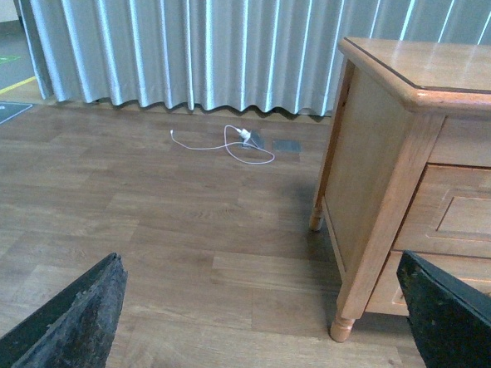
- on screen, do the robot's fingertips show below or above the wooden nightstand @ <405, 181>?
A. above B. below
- B
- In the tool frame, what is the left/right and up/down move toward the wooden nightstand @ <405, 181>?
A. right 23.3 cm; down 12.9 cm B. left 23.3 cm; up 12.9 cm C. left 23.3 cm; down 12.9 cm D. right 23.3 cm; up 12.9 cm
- A
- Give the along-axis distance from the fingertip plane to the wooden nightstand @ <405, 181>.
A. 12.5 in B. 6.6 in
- A
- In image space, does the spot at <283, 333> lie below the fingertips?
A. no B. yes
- B
